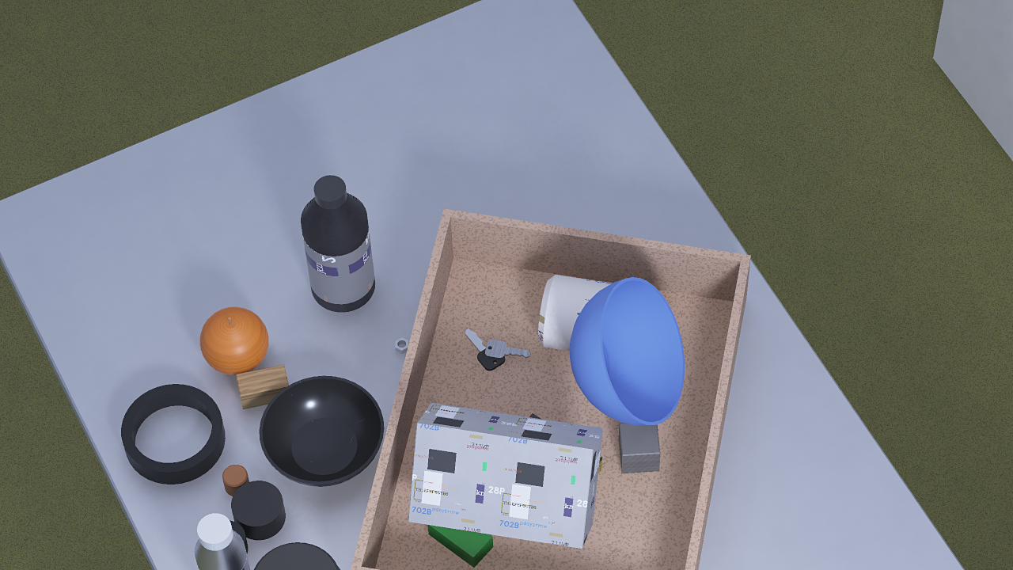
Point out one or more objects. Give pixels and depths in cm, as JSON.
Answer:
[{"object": "bottle", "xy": [337, 247], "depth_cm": 245.3}, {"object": "box", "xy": [505, 475], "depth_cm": 232.1}]

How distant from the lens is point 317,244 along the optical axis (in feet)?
8.051

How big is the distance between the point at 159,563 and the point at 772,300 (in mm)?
645

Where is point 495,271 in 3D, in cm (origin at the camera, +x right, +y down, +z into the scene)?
(-1.1, -1.4, 256.7)

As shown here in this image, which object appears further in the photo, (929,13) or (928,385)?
(929,13)

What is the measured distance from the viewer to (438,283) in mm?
2502

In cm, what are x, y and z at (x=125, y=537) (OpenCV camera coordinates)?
(-50.5, 33.4, 345.1)

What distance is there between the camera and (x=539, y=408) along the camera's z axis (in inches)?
97.65

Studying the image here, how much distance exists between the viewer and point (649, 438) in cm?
241.9

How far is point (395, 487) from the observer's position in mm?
2435

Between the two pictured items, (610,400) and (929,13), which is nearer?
(610,400)

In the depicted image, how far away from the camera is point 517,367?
2506 mm

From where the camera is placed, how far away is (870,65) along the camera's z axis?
3851mm

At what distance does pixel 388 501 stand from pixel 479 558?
10.1 cm

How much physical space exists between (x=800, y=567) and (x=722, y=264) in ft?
0.996

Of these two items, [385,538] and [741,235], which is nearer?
[385,538]

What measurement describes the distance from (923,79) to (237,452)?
1.686 metres

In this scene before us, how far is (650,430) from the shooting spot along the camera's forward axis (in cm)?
242.4
